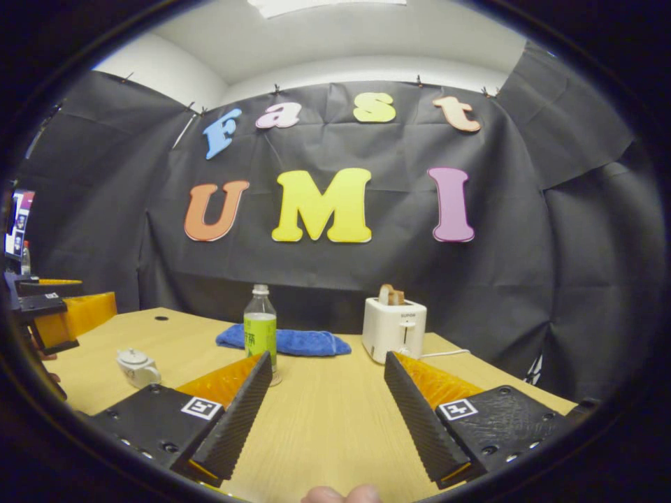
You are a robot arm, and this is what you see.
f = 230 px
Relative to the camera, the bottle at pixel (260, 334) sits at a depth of 35.6 cm.
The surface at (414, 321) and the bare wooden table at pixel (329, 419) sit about 30.2 cm from each other.
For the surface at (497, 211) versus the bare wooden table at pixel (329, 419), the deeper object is the surface at (497, 211).
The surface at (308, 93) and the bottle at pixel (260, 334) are 133.9 cm apart.
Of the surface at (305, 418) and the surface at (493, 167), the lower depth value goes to the surface at (305, 418).
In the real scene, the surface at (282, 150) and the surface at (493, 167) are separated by 90.3 cm, point to point.
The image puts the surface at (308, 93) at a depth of 96.9 cm.
